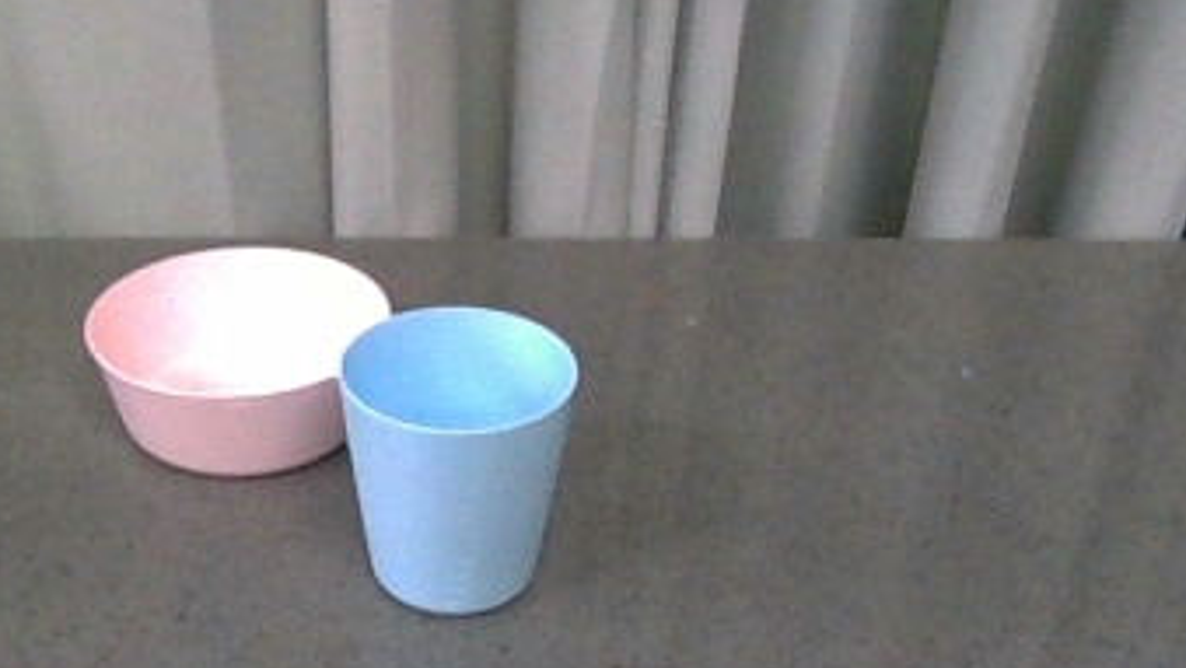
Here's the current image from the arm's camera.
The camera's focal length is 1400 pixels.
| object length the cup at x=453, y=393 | 103 millimetres |
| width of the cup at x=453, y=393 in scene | 65 millimetres |
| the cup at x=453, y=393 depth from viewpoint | 484 millimetres |
